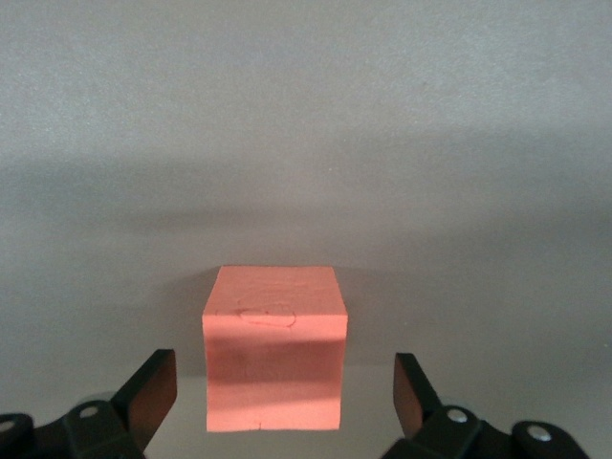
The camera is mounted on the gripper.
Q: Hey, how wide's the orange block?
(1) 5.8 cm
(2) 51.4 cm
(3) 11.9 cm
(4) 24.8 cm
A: (1) 5.8 cm
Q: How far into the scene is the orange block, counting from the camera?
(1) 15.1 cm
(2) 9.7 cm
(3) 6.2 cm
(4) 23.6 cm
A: (1) 15.1 cm
